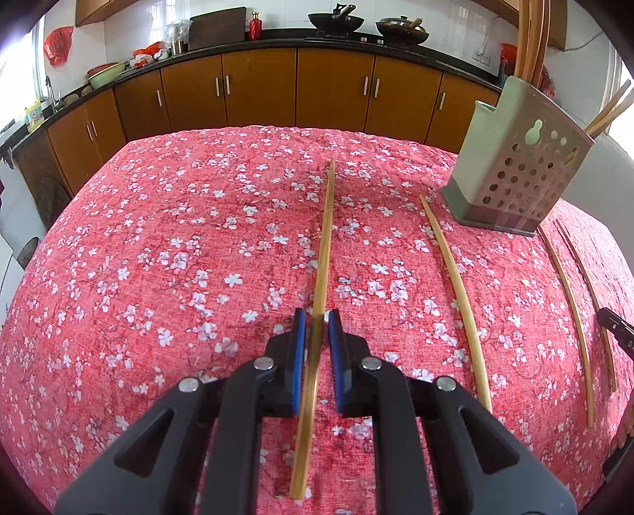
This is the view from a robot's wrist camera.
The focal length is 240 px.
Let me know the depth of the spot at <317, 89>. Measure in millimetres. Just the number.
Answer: 1017
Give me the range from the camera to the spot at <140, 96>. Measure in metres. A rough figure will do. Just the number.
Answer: 0.90
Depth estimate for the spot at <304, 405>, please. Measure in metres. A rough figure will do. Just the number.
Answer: 0.10
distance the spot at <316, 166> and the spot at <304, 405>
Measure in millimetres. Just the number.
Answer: 206
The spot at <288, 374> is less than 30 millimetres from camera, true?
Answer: No
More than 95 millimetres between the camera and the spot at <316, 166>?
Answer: Yes
